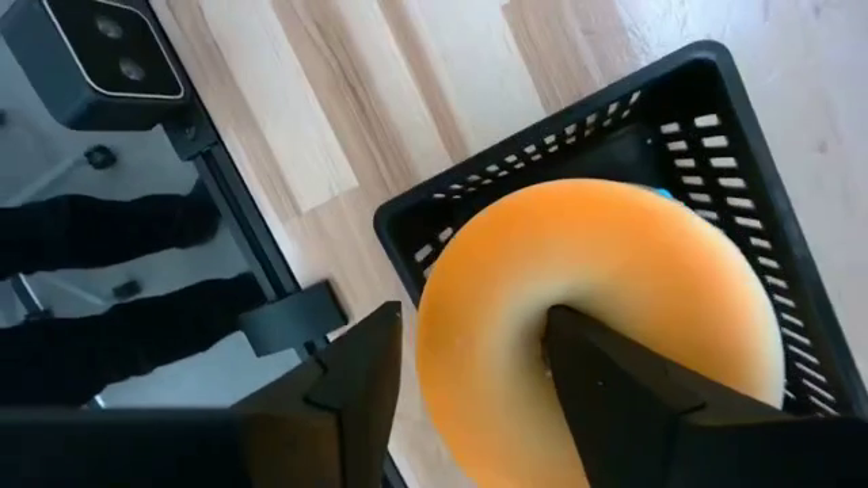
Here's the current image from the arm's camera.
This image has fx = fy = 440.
Q1. Laying a cloth over one half of the frame, right or left, which half leaves the part of the black basket at (x=661, y=133) uncovered?
A: left B: right
A1. A

Q2. If a pan meant to centre the orange donut at (x=586, y=244) went the wrong way, which edge of the view would the orange donut at (x=586, y=244) drift toward, right or left?
A: right B: left
A2. A

